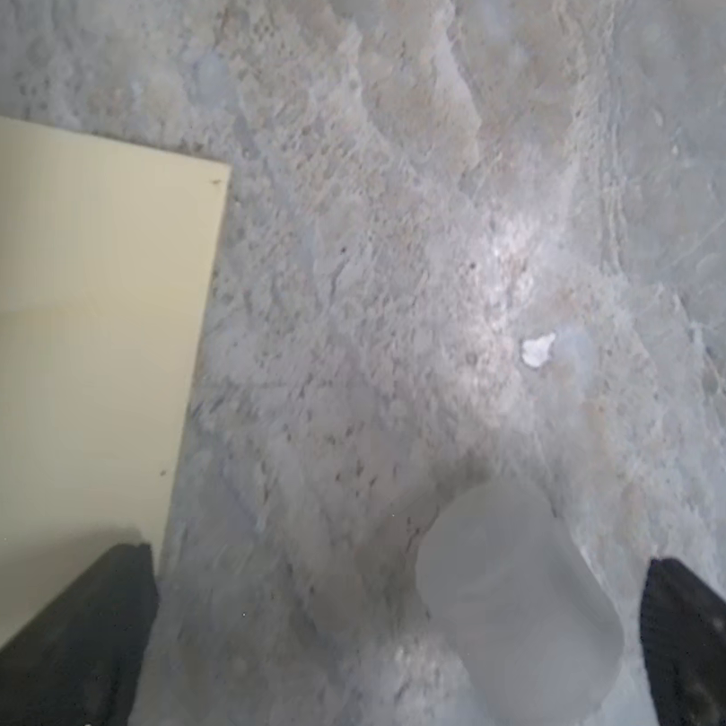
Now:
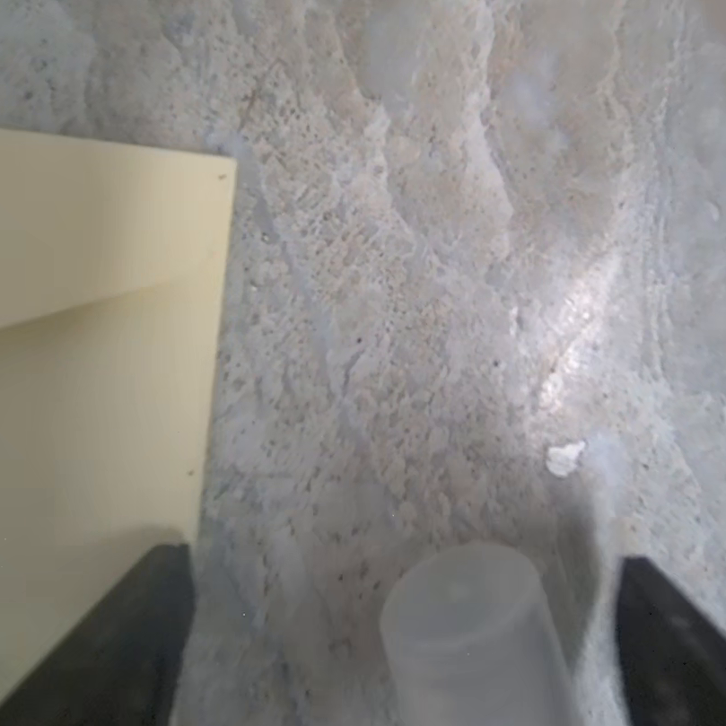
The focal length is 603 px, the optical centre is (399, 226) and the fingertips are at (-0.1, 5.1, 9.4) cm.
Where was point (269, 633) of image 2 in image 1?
[271, 536]
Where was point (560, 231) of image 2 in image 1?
[524, 139]
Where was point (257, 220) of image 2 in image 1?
[237, 136]
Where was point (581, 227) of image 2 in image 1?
[543, 135]
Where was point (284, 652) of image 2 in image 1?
[287, 554]
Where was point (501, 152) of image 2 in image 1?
[467, 66]
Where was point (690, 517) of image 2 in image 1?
[649, 395]
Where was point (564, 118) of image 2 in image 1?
[523, 34]
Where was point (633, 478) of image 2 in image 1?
[598, 364]
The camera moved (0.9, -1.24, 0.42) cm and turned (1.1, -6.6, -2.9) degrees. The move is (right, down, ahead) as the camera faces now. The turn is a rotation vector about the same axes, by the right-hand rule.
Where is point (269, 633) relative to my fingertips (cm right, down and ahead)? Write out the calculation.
Match in image 1: (271, 536)
Lens distortion: small
Corrected for the turn = (271, 536) rotated by (-1.1, 6.6, 2.9) degrees = (326, 540)
Disparity in y = 540 - 633 = -93 px
Pixels from centre = 540 - 226 = 314 px
Depth = (focal length × move down - pixels from centre × move ahead) / disparity = (603 × (-1.24) - 314 × 0.42) / (-93) = (-747.72 - 131.88) / (-93) = -879.6 / (-93) = 9.5 cm
Right of the camera ≈ -2.0 cm
Down from the camera ≈ 5.9 cm
From the fingertips = (right, down, depth) - fingertips = (-2.0, 5.9, 9.5) - (-0.1, 5.1, 9.4) = (-1.9, 0.8, 0.1) cm
Between the fingers? yes
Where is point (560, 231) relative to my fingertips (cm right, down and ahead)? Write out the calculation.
Match in image 1: (524, 139)
Lens distortion: small, but non-square pixels can throw off triangulation
Estimated depth ≈ 10.8 cm
Right of the camera = (x - centre x) × depth / focal length = (560 - 399) × 10.8 / 603 = 2.9 cm
Down from the camera = (y - centre y) × depth / focal length = (231 - 226) × 10.8 / 603 = 0.1 cm
From the fingertips = (right, down, depth) - fingertips = (2.9, 0.1, 10.8) - (-0.1, 5.1, 9.4) = (3.0, -5.0, 1.4) cm
Between the fingers? no
